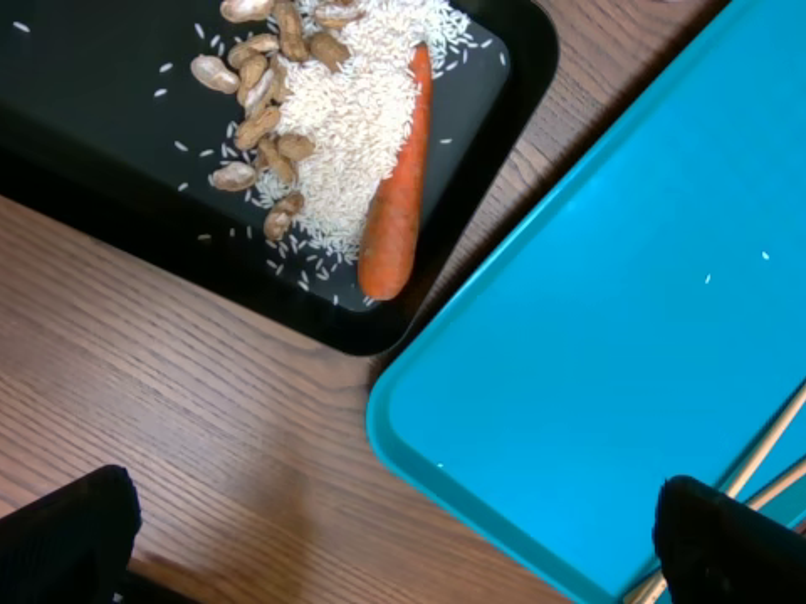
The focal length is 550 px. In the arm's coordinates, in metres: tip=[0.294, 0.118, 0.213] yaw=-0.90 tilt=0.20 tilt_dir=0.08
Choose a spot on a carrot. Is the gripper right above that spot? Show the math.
Carrot: pixel (390, 235)
Where the gripper would land: (353, 255)
Gap right in the image: about 0.019 m
Gap up in the image: about 0.012 m
Image right, in the arm's axes = (cos(yaw), sin(yaw)) = (cos(-0.90), sin(-0.90)) = (0.622, -0.783)
Image up, in the arm's axes = (-sin(yaw), cos(yaw)) = (0.783, 0.622)
Move = gap right * image right + gap up * image up = 0.019 * (0.622, -0.783) + 0.012 * (0.783, 0.622) = (0.021, -0.007) m
Target = tip + move = (0.294, 0.118) + (0.021, -0.007) = (0.315, 0.111) m
Distance to move = sqrt(0.021^2 + (-0.007)^2) = 0.022 m
Lined up (within 0.02 m)? 0.022 >= 0.02, so no
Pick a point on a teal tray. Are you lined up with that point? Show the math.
Teal tray: pixel (719, 259)
Where the gripper would land: (353, 255)
Gap right in the image: about 0.218 m
Gap up in the image: about -0.007 m
Image right, in the arm's axes = (cos(yaw), sin(yaw)) = (cos(-0.90), sin(-0.90)) = (0.622, -0.783)
Image up, in the arm's axes = (-sin(yaw), cos(yaw)) = (0.783, 0.622)
Move = gap right * image right + gap up * image up = 0.218 * (0.622, -0.783) + (-0.007) * (0.783, 0.622) = (0.130, -0.175) m
Target = tip + move = (0.294, 0.118) + (0.130, -0.175) = (0.424, -0.057) m
Distance to move = sqrt(0.130^2 + (-0.175)^2) = 0.218 m
Lined up (within 0.02 m)? 0.218 >= 0.02, so no
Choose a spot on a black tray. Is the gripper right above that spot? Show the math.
Black tray: pixel (47, 89)
Where the gripper would land: (353, 255)
Gap right in the image: about -0.147 m
Gap up in the image: about 0.081 m
Image right, in the arm's axes = (cos(yaw), sin(yaw)) = (cos(-0.90), sin(-0.90)) = (0.622, -0.783)
Image up, in the arm's axes = (-sin(yaw), cos(yaw)) = (0.783, 0.622)
Move = gap right * image right + gap up * image up = -0.147 * (0.622, -0.783) + 0.081 * (0.783, 0.622) = (-0.028, 0.165) m
Target = tip + move = (0.294, 0.118) + (-0.028, 0.165) = (0.266, 0.283) m
Distance to move = sqrt((-0.028)^2 + 0.165^2) = 0.167 m
Lined up (within 0.02 m)? 0.167 >= 0.02, so no
